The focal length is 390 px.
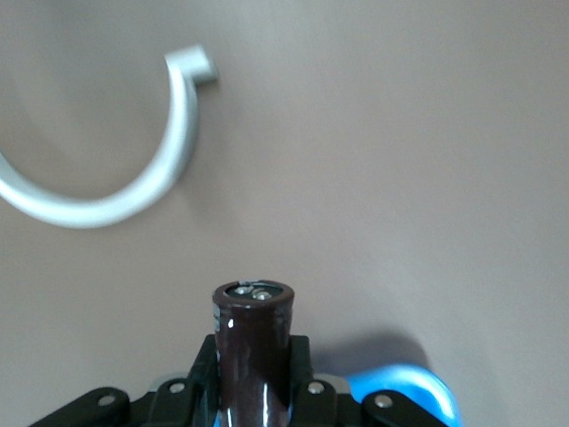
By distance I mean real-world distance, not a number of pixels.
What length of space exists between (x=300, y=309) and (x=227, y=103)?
0.535 ft

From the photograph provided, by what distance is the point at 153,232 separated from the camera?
29.6cm

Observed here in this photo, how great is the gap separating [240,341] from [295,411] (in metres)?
0.03

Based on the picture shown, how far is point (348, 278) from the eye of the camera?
11.71 inches

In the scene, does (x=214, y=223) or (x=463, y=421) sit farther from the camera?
(x=463, y=421)

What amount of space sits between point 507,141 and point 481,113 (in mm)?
28

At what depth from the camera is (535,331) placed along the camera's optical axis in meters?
0.30

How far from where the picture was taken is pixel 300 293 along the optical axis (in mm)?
300

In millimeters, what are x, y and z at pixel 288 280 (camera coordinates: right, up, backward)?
(3, -51, -299)

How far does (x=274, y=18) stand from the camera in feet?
0.88

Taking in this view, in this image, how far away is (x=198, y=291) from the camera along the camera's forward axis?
302 mm

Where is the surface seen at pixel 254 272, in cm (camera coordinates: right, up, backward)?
(-2.3, -4.5, -29.9)

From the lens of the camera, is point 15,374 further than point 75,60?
Yes

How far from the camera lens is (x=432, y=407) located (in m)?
0.29

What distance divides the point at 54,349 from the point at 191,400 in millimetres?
267

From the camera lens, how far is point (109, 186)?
11.44 inches

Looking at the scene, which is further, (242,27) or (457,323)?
(457,323)

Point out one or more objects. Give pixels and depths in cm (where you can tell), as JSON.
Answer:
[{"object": "dark brown electrolytic capacitor", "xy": [251, 326], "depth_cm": 12.8}, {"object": "white C-shaped ring", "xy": [108, 210]}]
